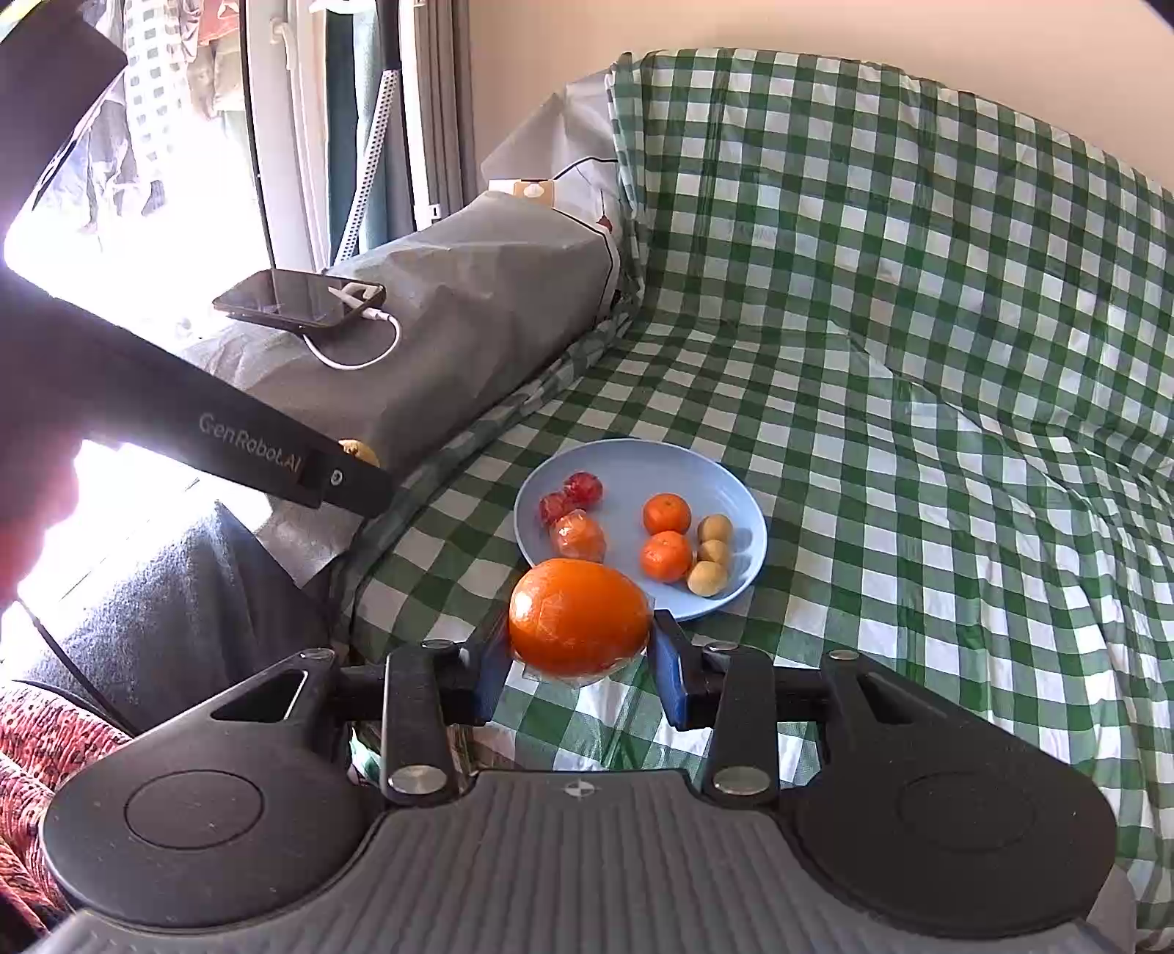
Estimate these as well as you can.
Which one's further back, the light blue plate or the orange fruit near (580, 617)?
light blue plate
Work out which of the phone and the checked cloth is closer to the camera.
phone
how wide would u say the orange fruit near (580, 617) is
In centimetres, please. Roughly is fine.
3
